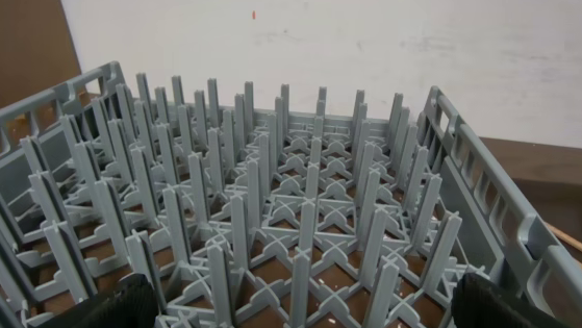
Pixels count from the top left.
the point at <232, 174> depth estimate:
44 centimetres
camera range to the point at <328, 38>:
56 centimetres
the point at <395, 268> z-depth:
20 centimetres
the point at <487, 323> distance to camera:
7 centimetres
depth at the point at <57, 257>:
23 centimetres
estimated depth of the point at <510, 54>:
52 centimetres
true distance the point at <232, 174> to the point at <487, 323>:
39 centimetres
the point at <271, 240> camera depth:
33 centimetres
